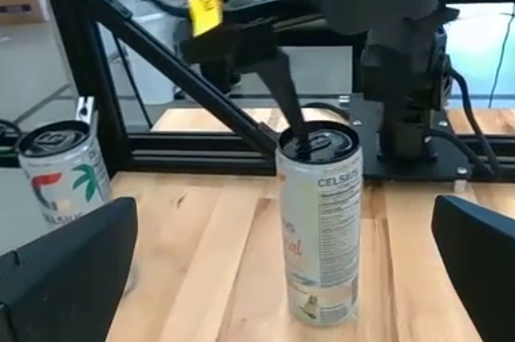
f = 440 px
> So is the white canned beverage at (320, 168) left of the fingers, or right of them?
right
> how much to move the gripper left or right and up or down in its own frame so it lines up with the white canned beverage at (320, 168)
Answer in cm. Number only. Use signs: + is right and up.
3.3, -5.5
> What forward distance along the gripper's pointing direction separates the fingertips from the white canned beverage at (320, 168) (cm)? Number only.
14.5
